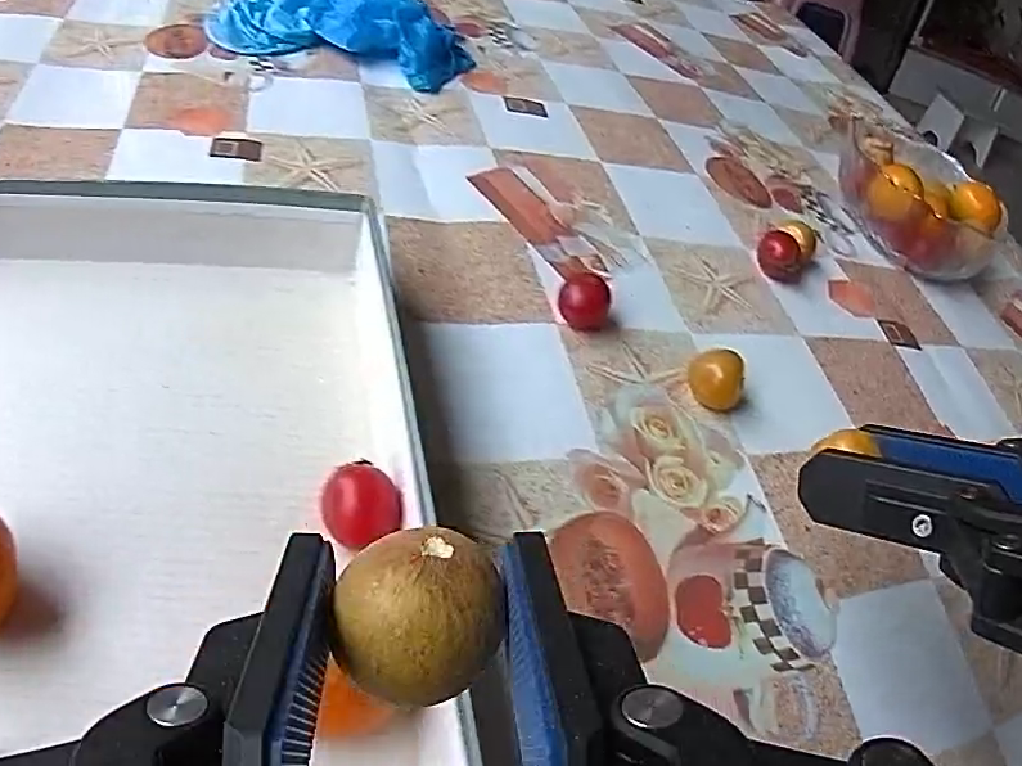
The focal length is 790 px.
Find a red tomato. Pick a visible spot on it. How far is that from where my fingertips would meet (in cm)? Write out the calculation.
Where the fingertips would meet: at (417, 560), depth ≈ 13.1 cm
Red tomato: at (356, 504), depth ≈ 21.4 cm
Forward = object depth - fingertip depth = 21.4 - 13.1 = 8.3 cm
Right of the fingertips ≈ -1.7 cm
Down from the fingertips ≈ 0.7 cm
Distance = √(forward² + right² + down²) = √(8.3² + (-1.7)² + 0.7²) = 8.5 cm
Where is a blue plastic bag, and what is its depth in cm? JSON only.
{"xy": [363, 10], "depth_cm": 44.7}
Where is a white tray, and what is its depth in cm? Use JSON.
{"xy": [142, 370], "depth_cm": 25.5}
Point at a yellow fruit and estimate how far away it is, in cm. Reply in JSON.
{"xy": [971, 202], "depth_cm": 40.4}
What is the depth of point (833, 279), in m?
0.387
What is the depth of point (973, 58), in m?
2.134
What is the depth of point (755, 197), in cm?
43.3
